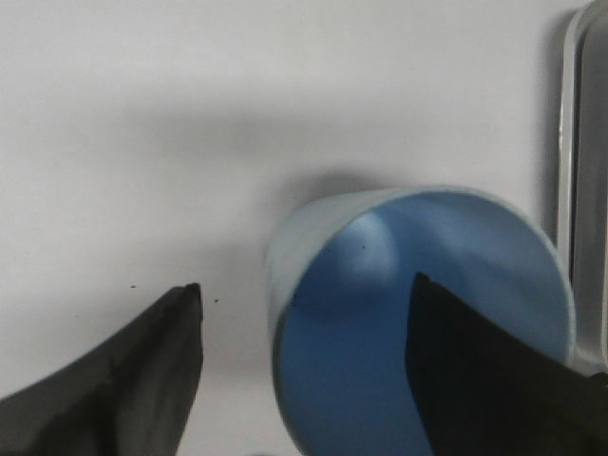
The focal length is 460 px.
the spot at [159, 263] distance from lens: 173 millimeters
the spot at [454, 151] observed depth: 196 millimeters
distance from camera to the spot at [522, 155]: 203 millimeters
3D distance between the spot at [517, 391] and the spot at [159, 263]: 133 millimeters
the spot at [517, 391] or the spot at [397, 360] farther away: the spot at [397, 360]
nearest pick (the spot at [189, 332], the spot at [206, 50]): the spot at [189, 332]
